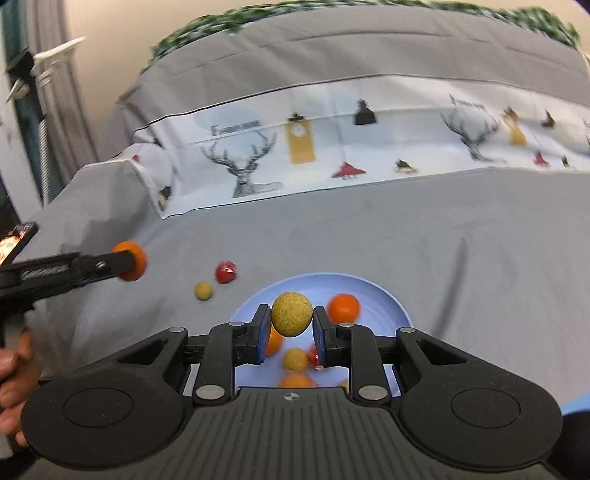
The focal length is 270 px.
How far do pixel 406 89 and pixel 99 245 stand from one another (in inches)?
29.29

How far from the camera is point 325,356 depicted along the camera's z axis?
0.094 m

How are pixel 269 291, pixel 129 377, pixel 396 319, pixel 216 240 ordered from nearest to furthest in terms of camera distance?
pixel 129 377 → pixel 396 319 → pixel 269 291 → pixel 216 240

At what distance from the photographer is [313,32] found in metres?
0.533

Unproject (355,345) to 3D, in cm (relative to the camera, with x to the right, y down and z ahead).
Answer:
(2.0, 3.2, 8.4)

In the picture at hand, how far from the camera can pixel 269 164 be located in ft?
2.218

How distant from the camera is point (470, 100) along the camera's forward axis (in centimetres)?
53.4

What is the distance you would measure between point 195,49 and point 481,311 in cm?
84.2

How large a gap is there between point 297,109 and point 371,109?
18.1 cm

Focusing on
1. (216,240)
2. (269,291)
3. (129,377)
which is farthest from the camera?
(216,240)

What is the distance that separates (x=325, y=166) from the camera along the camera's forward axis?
65.1cm

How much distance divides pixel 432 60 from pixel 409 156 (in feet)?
0.910

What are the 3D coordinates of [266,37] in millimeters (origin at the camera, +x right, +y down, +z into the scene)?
(-67, -531, 550)

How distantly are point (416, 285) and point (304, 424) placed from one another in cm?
31.5

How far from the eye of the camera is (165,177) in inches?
25.49

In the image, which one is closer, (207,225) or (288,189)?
(207,225)

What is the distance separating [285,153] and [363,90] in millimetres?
255

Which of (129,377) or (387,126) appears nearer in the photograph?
(129,377)

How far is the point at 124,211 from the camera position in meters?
0.485

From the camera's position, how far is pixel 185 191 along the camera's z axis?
692 millimetres

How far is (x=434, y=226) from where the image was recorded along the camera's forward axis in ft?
1.349

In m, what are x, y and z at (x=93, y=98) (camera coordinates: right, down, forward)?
(-0.808, -0.601, 0.778)
